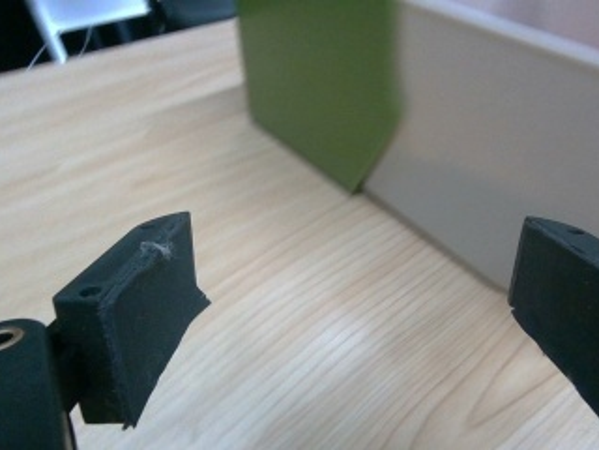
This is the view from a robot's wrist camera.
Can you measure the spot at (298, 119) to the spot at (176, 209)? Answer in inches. 3.7
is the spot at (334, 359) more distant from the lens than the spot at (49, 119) no
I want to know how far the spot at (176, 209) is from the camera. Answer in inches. 9.8
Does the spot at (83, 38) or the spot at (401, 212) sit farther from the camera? spot at (83, 38)
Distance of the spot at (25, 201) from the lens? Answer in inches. 10.3
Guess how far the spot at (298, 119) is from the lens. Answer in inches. 10.1
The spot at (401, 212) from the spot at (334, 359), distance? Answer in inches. 3.7
